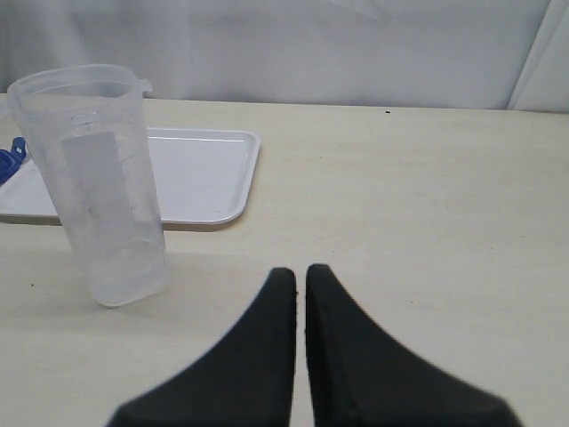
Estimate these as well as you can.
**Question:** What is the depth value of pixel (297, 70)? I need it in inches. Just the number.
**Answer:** 26.8

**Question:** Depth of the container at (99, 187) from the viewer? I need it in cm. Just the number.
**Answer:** 29.0

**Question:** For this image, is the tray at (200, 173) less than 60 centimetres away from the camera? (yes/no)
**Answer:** Yes

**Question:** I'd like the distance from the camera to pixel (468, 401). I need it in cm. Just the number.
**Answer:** 5.5

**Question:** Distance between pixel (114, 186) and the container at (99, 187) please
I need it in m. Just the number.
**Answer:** 0.010

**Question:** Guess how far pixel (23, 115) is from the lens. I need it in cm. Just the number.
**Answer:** 25.7

